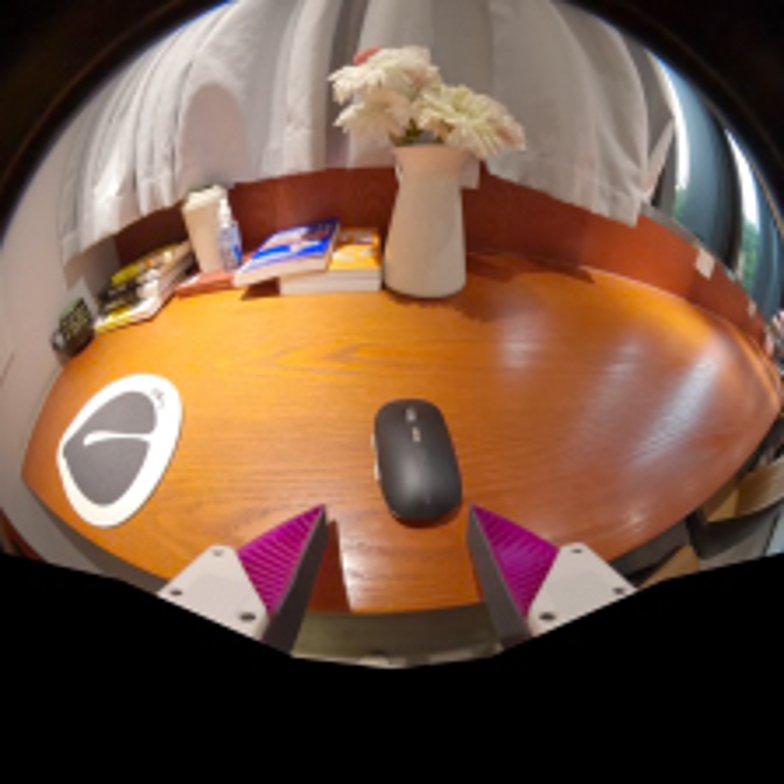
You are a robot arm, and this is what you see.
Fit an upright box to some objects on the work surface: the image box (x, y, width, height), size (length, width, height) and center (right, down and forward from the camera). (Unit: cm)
1. black computer mouse: [374, 399, 88, 123], [9.4, 5.5, 3.2], [1.6, 5.1, 22.1] cm

